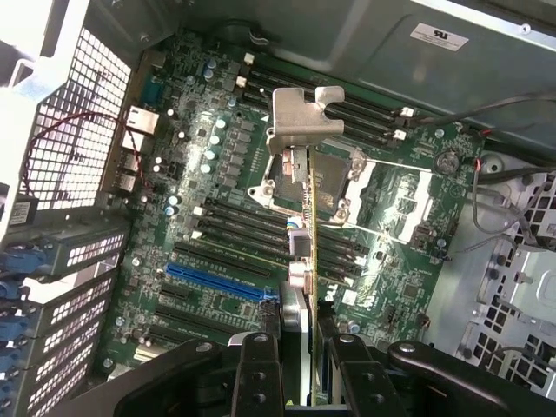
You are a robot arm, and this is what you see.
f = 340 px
the spot at pixel x=14, y=168 vs the motherboard at x=208, y=234 nearer: the spot at pixel x=14, y=168
measured distance the motherboard at x=208, y=234 to the spot at pixel x=14, y=168: 16.3 centimeters
the spot at pixel x=23, y=141 depth: 15.7 centimeters
nearer item, the spot at pixel x=146, y=86 vs the spot at pixel x=87, y=67: the spot at pixel x=87, y=67
camera-nearest of the spot at pixel x=338, y=296 and the spot at pixel x=64, y=21: the spot at pixel x=64, y=21
the spot at pixel x=396, y=77 depth estimate: 27.0 centimeters
measured distance the spot at pixel x=338, y=296 to the spot at pixel x=87, y=67: 26.5 centimeters
